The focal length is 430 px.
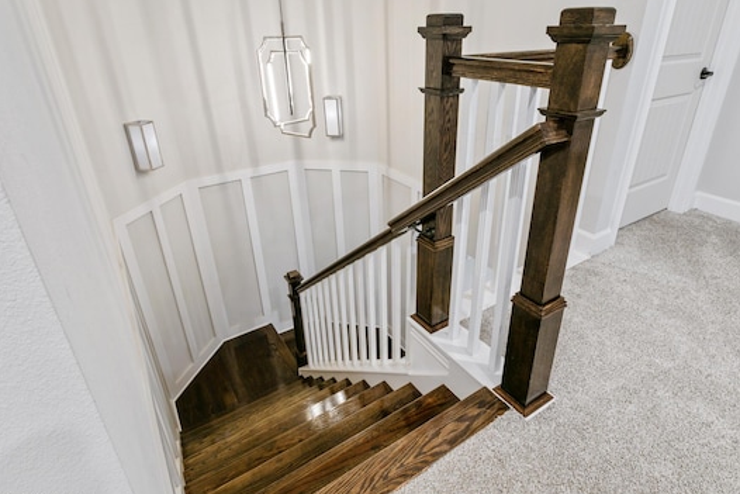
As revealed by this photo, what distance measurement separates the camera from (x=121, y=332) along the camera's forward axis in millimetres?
1155

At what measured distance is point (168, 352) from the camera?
11.7 feet

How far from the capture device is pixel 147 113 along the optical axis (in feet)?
10.2

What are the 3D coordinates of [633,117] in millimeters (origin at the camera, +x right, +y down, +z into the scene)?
(1314, -646, 2085)

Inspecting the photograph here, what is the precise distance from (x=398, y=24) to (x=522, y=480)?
313 cm

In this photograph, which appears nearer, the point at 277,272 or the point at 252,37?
the point at 252,37

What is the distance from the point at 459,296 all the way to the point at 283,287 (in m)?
3.21

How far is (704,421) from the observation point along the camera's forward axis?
1438mm

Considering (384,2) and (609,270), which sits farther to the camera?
(384,2)

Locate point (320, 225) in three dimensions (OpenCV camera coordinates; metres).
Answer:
(-0.50, -0.22, 4.46)

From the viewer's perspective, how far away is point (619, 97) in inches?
80.4

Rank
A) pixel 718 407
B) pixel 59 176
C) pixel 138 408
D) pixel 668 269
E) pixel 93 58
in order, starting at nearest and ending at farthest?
1. pixel 59 176
2. pixel 138 408
3. pixel 718 407
4. pixel 668 269
5. pixel 93 58

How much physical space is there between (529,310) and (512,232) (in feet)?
0.82

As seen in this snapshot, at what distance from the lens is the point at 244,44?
3464 millimetres

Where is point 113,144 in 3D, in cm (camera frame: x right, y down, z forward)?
(-165, -67, 285)

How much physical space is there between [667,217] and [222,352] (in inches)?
152

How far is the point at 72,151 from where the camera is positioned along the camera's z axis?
5.20 ft

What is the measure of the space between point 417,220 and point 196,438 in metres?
2.41

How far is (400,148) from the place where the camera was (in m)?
3.70

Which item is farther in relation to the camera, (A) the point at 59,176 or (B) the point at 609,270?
(B) the point at 609,270

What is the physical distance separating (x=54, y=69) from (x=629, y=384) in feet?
9.33

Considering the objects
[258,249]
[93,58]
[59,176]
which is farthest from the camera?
[258,249]

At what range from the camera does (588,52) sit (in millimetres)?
1021
